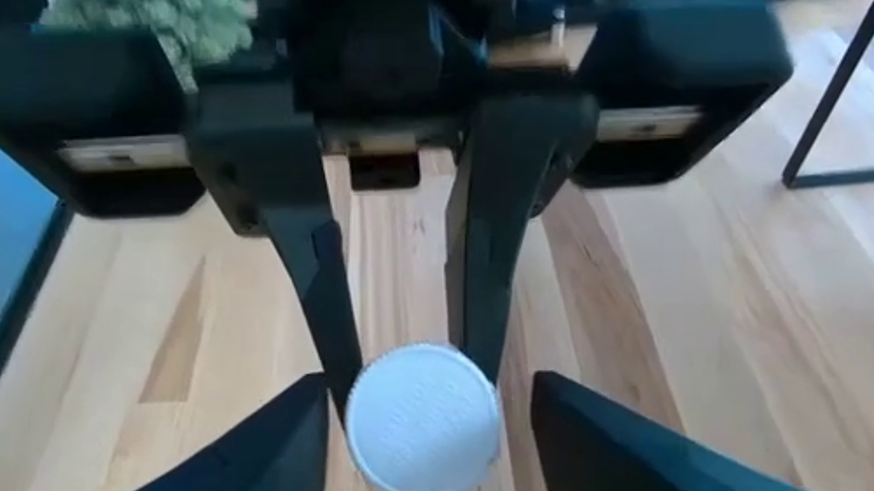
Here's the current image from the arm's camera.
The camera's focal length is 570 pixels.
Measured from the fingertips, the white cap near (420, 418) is 1.4 centimetres away.
